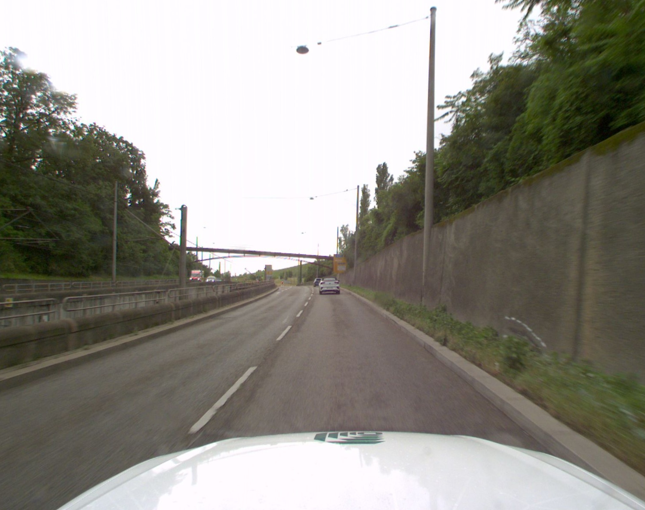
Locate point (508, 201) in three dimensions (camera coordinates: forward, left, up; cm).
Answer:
(863, -393, 111)

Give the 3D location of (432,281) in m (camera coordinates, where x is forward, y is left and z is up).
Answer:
(14.49, -3.93, -0.94)

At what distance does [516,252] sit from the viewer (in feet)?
26.0

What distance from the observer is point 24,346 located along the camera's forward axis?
7.12 metres

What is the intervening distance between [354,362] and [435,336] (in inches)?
94.3

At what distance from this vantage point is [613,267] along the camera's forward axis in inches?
198

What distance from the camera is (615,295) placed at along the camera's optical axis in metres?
4.92

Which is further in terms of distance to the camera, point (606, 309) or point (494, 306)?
point (494, 306)

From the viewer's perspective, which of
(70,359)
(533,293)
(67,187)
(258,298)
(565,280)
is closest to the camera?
(565,280)

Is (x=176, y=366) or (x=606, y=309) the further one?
(x=176, y=366)

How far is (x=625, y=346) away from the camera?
462 centimetres

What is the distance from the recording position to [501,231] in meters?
8.75

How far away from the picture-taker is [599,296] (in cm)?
521

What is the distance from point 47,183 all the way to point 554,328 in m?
44.0

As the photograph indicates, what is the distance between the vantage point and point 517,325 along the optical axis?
7526 millimetres

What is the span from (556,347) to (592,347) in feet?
2.87

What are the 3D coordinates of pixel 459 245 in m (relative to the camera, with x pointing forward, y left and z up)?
(11.81, -3.96, 0.25)

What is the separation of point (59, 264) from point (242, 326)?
3399 cm

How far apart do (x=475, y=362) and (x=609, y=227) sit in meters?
2.64

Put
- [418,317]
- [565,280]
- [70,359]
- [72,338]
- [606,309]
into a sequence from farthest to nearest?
[418,317] > [72,338] > [70,359] > [565,280] > [606,309]

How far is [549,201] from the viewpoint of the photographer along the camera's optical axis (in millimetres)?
6861

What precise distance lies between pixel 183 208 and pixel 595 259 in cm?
1430

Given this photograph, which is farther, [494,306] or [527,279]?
[494,306]
